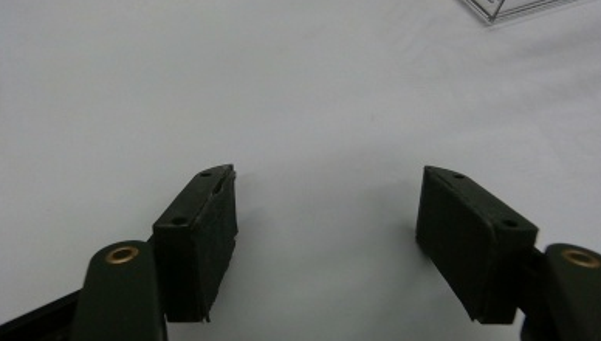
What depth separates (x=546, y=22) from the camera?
16.4cm

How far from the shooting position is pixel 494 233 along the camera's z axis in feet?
0.211

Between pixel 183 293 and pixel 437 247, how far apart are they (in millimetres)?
61

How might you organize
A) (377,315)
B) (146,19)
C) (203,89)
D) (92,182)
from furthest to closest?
(146,19)
(203,89)
(92,182)
(377,315)

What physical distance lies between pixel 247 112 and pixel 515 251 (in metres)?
0.103

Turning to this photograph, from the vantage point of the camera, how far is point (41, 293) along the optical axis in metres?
0.097

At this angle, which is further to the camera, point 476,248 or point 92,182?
point 92,182

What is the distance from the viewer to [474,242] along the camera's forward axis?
7.0 cm

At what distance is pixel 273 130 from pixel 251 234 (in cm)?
4.2

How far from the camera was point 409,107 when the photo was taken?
0.448ft

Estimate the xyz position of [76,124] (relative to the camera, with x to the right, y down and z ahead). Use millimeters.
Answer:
(-90, -18, 133)

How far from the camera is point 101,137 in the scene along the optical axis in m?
0.130

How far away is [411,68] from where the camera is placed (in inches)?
5.81

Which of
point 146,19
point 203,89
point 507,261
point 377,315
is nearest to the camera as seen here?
point 507,261

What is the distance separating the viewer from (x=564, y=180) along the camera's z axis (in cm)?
11.9

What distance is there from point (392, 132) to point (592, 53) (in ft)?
0.346

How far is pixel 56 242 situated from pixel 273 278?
74 mm

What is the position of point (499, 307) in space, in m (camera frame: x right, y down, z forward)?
(0.040, 0.028, 0.068)

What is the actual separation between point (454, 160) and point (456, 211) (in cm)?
5.4

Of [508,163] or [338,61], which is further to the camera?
[338,61]

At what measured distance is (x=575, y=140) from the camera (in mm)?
128

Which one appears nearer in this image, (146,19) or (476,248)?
(476,248)

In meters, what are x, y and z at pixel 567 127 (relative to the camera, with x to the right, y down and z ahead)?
(0.104, -0.017, 0.131)
